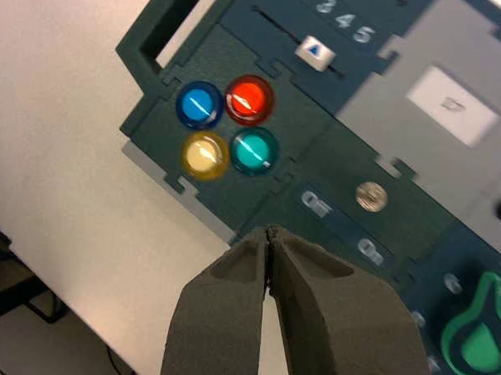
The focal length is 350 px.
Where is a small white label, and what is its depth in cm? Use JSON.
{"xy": [442, 98], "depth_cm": 20.9}
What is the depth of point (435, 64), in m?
0.21
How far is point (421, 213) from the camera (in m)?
0.21
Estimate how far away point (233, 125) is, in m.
0.23
